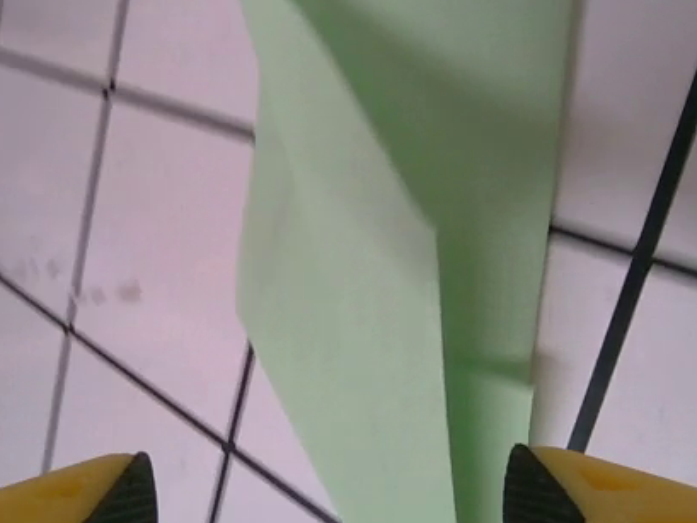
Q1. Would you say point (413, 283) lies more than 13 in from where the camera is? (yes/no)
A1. no

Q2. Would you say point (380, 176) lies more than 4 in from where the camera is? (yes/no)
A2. yes

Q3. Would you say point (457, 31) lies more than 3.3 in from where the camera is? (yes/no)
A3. yes

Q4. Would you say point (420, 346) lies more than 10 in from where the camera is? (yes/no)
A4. no

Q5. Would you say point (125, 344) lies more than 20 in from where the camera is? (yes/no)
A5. no

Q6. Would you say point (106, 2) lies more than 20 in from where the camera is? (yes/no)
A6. no

